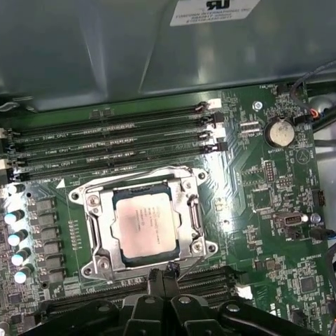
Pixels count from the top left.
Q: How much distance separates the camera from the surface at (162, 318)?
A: Around 9.2 centimeters.
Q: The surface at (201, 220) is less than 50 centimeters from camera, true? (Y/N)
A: Y.
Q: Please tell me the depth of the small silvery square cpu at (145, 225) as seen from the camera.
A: Around 19.9 centimeters.
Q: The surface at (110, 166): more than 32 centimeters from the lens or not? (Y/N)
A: N.
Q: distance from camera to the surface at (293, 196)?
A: Around 22.9 centimeters.
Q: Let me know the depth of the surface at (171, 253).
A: Around 20.6 centimeters.
